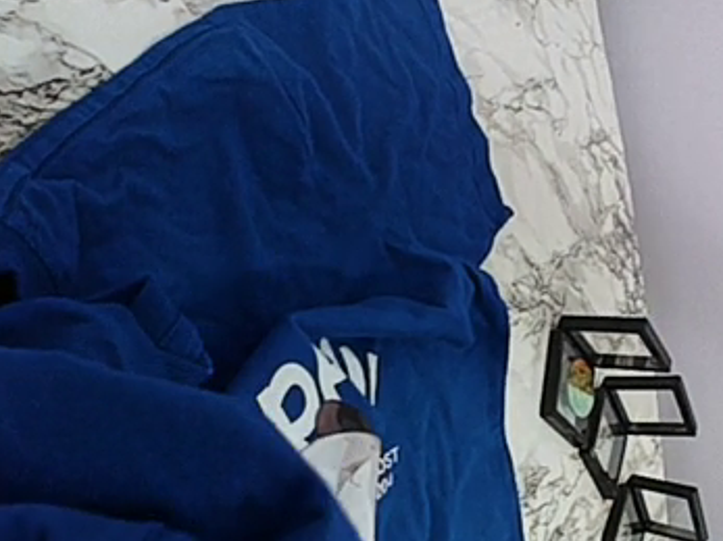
Could you check which is nearer to the camera, pixel [505, 383] or pixel [167, 450]? pixel [167, 450]
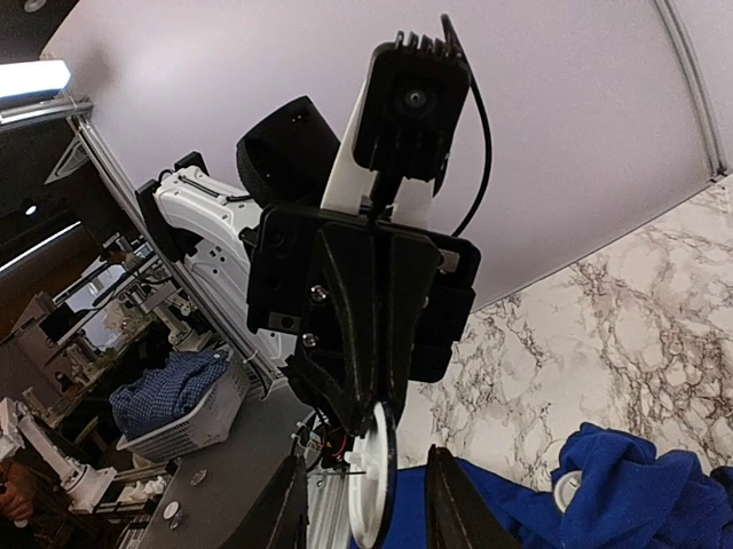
Could you check which is nearer to the camera, pixel [36, 267] or pixel [604, 343]? pixel [604, 343]
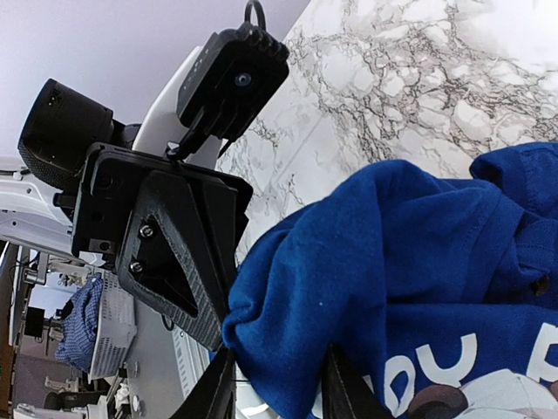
Could you check which is nearer to the camera, pixel [28, 74] or pixel [296, 394]? pixel [296, 394]
